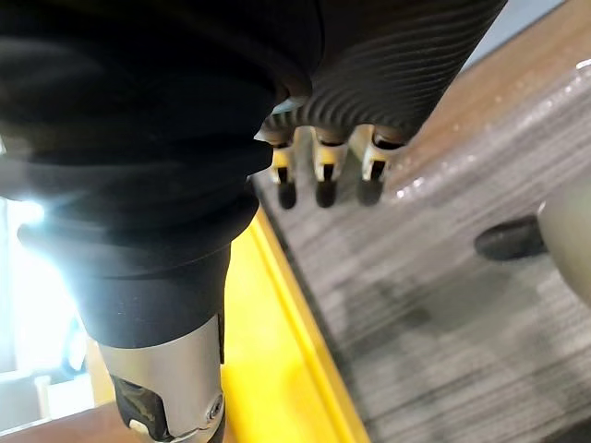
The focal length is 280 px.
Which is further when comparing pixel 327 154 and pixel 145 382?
pixel 327 154

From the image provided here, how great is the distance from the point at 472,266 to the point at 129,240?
0.561 m

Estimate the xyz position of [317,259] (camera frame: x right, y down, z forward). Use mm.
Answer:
(56, 50, 608)

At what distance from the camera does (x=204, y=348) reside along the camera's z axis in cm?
7.0

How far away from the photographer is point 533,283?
455 millimetres

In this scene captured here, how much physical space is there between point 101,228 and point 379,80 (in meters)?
0.084

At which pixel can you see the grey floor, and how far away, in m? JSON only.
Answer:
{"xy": [443, 305], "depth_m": 0.501}

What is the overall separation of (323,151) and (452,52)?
77 millimetres

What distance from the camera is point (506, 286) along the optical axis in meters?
0.469

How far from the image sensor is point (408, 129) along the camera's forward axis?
117mm

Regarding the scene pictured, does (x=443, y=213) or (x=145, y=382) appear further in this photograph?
(x=443, y=213)

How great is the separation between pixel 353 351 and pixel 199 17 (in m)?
0.581

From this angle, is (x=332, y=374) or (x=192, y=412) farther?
(x=332, y=374)

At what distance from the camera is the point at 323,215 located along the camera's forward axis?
620mm

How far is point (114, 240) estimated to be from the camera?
0.054 m

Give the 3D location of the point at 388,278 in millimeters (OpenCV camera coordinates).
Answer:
(187, 80, 545)

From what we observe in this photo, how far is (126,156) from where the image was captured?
0.047 m

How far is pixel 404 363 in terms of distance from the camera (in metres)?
0.510
